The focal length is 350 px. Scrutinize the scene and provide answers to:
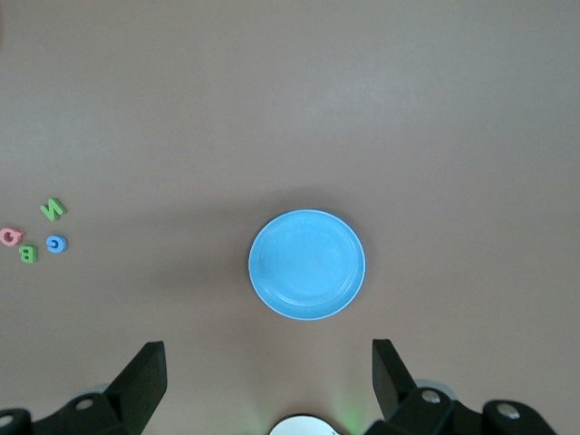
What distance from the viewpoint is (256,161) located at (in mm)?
586

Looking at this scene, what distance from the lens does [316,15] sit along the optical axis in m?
0.535

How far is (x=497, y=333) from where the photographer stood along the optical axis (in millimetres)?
635

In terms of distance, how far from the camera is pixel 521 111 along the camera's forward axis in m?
0.553

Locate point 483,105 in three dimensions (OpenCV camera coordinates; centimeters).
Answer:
(30.5, -18.1, 55.4)

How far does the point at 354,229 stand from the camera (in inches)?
23.81

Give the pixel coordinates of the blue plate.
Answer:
(305, 264)

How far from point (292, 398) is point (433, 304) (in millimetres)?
325

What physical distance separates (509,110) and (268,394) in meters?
0.660

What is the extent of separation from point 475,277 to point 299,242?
0.316 metres

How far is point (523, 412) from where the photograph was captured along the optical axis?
0.092 metres

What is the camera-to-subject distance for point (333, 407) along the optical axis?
68.1cm

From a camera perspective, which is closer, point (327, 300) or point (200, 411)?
point (327, 300)

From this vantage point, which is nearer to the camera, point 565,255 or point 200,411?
point 565,255

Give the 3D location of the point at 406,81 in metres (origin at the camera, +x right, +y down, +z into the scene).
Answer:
(0.180, -0.218, 0.550)

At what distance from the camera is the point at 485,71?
0.543 meters

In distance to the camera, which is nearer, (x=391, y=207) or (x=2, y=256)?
(x=391, y=207)

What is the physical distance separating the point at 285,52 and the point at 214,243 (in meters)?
0.337
